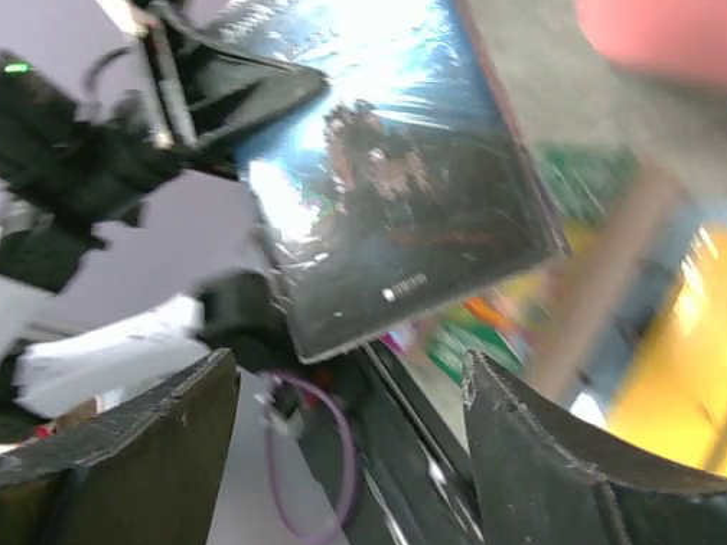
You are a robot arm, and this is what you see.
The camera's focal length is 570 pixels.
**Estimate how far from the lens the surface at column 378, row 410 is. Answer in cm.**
53

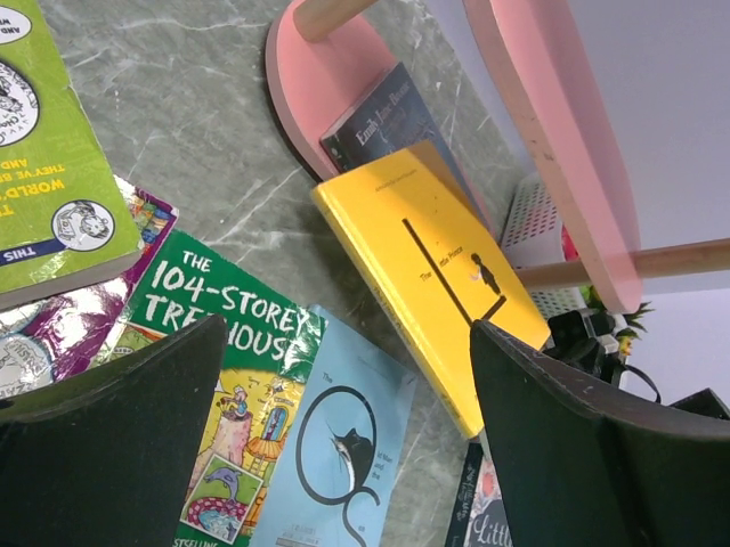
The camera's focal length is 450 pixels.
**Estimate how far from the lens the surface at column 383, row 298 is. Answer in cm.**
33

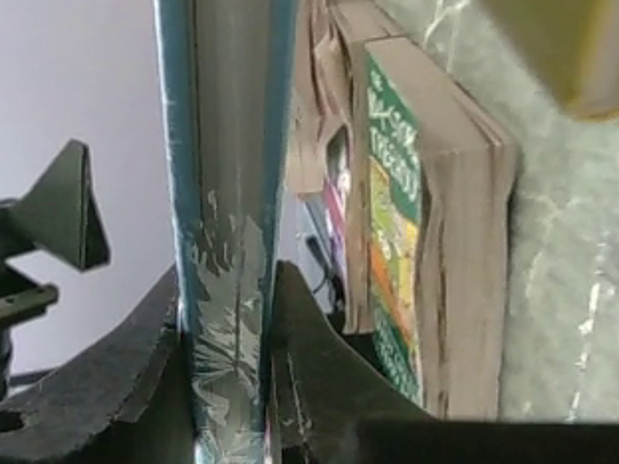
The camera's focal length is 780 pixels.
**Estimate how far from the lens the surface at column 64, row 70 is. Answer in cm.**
73

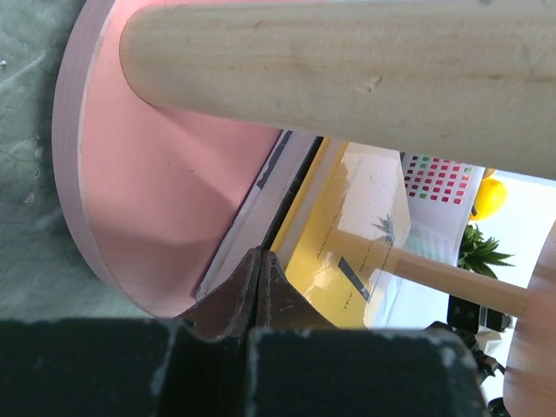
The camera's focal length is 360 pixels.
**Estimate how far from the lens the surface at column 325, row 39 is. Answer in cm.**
7

